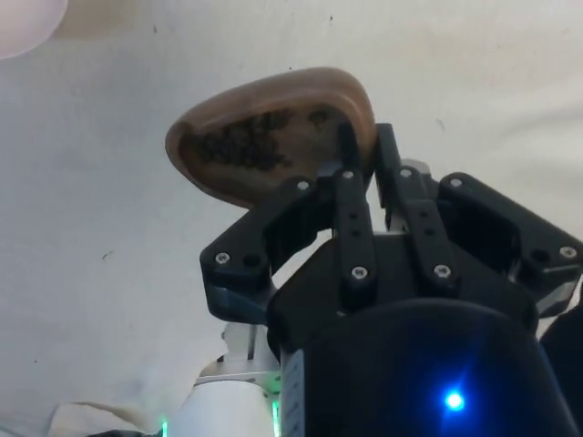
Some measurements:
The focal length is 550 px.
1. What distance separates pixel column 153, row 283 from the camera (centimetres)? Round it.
~60 centimetres.
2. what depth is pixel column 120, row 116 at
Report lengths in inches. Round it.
~18 inches.
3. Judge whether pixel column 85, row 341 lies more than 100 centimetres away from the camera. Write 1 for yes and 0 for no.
0
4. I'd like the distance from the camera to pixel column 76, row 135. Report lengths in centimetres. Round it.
~45 centimetres.
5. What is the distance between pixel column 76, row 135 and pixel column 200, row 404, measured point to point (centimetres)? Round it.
~40 centimetres.
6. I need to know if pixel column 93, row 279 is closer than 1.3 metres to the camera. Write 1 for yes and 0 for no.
1
